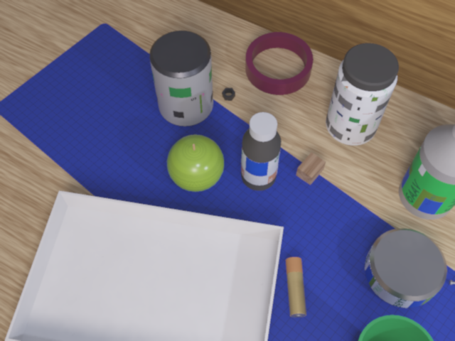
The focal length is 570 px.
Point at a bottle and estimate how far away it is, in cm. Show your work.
Position in the image: (260, 152)
Edges: (241, 149), (279, 153)
Size in the image = √((279 − 241)² + (153 − 149)²) = 38 px
True size ≈ 4.4 cm
Depth = focal length × true size ÷ size in the image = 570 × 4.4 ÷ 38 = 66.0 cm
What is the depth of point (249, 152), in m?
0.646
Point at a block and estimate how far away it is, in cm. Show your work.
Position in the image: (311, 168)
Edges: (302, 178), (319, 157)
Size in the image = √((319 − 302)² + (178 − 157)²) = 27 px
True size ≈ 3.4 cm
Depth = focal length × true size ÷ size in the image = 570 × 3.4 ÷ 27 = 71.8 cm
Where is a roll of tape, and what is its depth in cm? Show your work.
Position in the image: (284, 43)
Edges: (245, 63), (312, 63)
Size in the image = 312 − 245 = 67 px
True size ≈ 9.2 cm
Depth = focal length × true size ÷ size in the image = 570 × 9.2 ÷ 67 = 78.3 cm
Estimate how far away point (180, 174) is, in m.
0.671
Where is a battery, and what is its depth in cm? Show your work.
Position in the image: (296, 287)
Edges: (293, 257), (298, 317)
Size in the image = √((298 − 293)² + (317 − 257)²) = 60 px
True size ≈ 6.7 cm
Depth = focal length × true size ÷ size in the image = 570 × 6.7 ÷ 60 = 63.6 cm
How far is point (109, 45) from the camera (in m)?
0.832
